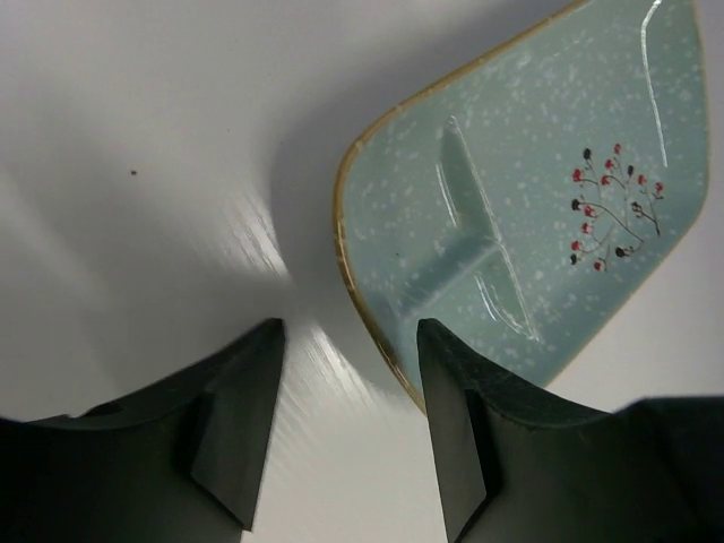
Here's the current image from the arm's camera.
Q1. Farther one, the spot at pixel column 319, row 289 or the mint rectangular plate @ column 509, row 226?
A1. The mint rectangular plate @ column 509, row 226.

